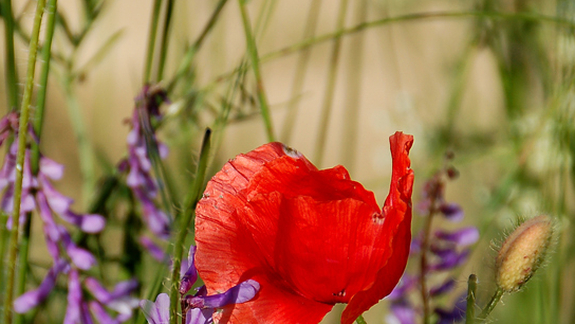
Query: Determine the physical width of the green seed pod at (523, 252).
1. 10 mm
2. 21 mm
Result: 1. 10 mm
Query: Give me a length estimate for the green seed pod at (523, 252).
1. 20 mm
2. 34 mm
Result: 1. 20 mm
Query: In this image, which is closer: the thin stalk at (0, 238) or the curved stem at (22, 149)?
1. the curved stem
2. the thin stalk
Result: 1. the curved stem
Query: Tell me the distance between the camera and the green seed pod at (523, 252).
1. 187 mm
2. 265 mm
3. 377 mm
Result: 1. 187 mm
